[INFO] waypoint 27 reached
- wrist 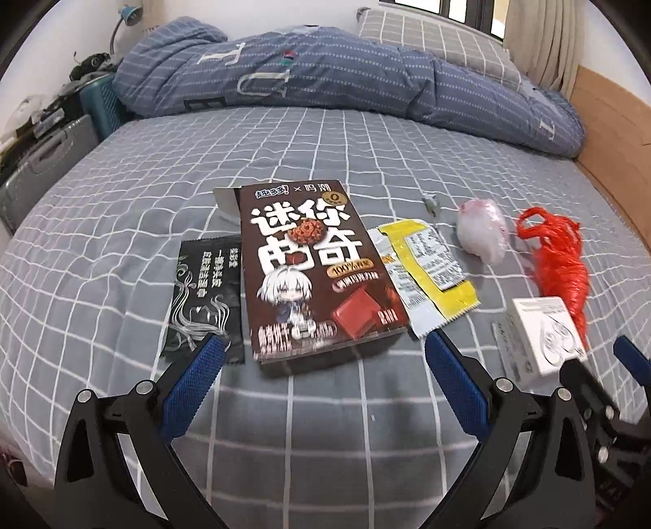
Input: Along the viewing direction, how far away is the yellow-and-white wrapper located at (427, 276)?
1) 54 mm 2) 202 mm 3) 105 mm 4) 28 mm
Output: 2
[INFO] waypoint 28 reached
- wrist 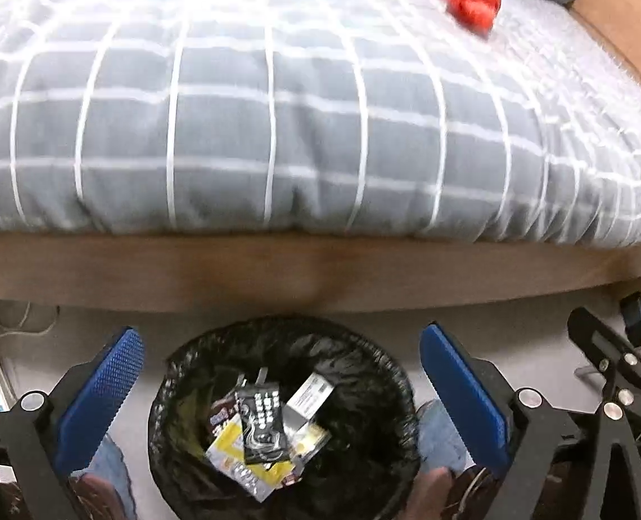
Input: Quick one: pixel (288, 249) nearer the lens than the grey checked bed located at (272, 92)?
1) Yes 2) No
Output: 2
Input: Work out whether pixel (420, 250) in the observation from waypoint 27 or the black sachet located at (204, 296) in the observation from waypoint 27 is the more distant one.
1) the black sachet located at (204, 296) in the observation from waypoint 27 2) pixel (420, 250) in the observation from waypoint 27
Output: 2
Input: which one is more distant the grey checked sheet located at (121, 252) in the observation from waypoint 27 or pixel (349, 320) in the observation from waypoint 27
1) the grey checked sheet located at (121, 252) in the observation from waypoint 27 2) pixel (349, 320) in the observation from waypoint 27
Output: 1
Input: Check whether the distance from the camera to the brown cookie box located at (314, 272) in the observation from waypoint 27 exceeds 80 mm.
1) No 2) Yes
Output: 2
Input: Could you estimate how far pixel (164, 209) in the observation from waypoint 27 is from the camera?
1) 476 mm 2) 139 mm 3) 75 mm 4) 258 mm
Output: 4
